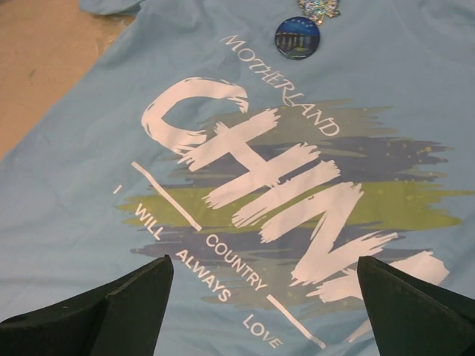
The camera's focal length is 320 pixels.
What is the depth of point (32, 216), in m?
0.326
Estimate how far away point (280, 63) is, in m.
0.317
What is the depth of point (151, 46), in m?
0.325
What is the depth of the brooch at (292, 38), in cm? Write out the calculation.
Physical span ≈ 4.4 cm
Opposite edges: (274, 38), (320, 38)
Span in the image = 320 − 274 = 46 px
Distance from the camera = focal length × physical span / span in the image = 320 × 4.4 / 46 = 30.6 cm
